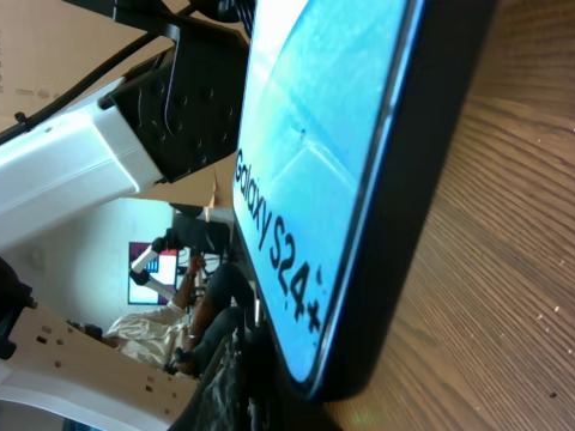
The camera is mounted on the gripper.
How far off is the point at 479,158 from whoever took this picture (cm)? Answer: 25.0 centimetres
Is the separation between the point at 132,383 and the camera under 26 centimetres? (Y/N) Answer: N
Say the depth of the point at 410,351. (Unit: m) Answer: 0.307 metres
